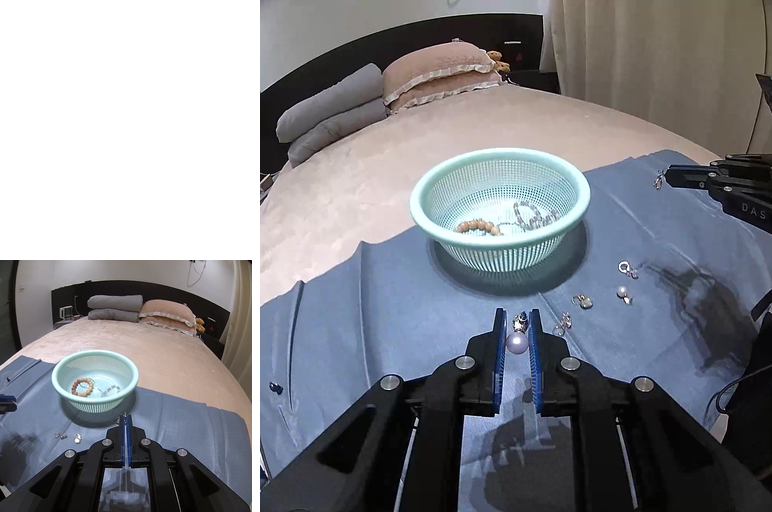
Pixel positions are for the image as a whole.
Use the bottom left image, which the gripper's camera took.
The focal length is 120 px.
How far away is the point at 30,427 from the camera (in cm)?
20.7

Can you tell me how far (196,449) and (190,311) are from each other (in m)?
1.498

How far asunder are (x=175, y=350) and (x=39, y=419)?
701 millimetres

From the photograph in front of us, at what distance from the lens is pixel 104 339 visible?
0.646 metres

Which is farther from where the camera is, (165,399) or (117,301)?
(117,301)

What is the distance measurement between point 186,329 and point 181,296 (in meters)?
0.617

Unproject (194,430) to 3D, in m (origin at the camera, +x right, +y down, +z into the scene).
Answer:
(0.175, 0.110, 0.250)

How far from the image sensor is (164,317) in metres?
1.150

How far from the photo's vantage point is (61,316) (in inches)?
54.85

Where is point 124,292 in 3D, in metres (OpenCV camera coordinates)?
(-0.014, -1.320, 1.305)

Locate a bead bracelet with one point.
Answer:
[82,387]

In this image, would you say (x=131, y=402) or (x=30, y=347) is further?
(x=30, y=347)

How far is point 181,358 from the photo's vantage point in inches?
22.00

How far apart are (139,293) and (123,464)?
181.2 cm

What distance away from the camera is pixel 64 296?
1429 millimetres

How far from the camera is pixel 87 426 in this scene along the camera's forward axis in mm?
244

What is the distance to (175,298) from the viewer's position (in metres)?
1.215

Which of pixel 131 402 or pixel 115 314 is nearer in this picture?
pixel 131 402
